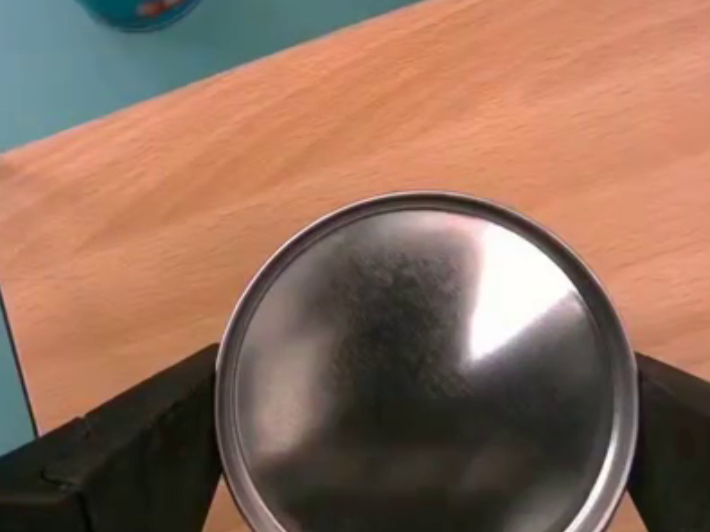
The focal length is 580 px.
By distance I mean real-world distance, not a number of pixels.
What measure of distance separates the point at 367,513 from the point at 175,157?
15.0 centimetres

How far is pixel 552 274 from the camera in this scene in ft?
0.315

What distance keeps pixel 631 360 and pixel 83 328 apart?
0.177 m

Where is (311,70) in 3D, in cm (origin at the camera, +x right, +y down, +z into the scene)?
(-1.5, -6.7, 20.1)

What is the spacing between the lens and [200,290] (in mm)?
199

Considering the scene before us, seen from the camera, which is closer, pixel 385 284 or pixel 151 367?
pixel 385 284

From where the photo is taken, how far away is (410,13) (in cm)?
19.9

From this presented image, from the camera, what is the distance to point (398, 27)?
199mm

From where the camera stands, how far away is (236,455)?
0.092 metres

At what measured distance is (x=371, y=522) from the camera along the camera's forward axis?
3.52 inches

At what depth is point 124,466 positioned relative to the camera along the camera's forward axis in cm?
6.6

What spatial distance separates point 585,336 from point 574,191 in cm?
10.8

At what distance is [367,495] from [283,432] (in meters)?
0.017

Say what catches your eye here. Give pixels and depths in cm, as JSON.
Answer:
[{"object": "can", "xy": [426, 385], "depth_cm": 9.4}, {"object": "shelf", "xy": [647, 155], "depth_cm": 18.8}]

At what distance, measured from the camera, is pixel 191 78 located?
252 mm

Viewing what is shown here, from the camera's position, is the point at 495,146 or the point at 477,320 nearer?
the point at 477,320

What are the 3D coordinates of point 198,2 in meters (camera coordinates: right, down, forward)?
(-0.068, -0.115, 0.255)

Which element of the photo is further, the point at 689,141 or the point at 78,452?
the point at 689,141
